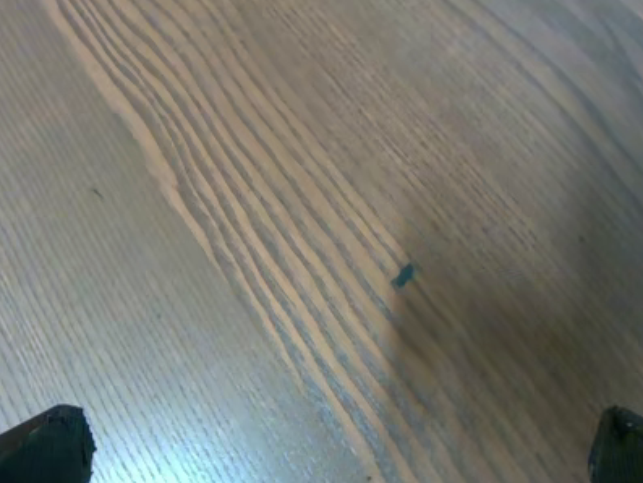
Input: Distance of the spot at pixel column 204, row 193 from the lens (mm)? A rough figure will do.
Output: roughly 286 millimetres
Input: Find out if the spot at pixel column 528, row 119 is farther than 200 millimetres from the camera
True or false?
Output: true
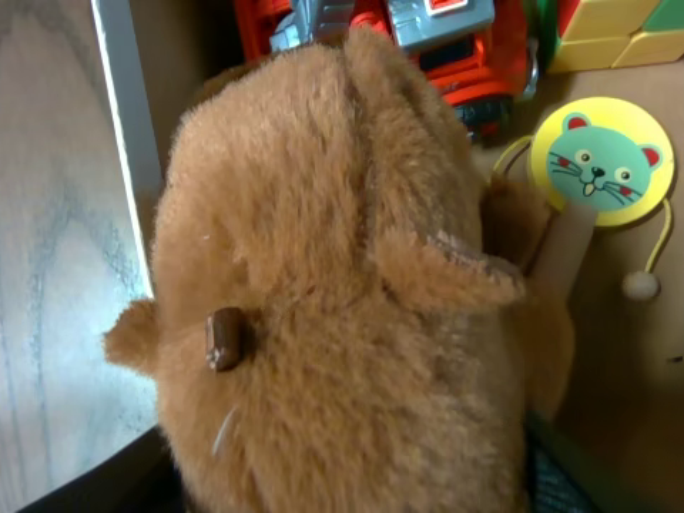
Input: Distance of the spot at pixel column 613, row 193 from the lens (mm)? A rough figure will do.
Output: roughly 164 millimetres
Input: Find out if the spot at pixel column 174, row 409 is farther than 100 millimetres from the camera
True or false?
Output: false
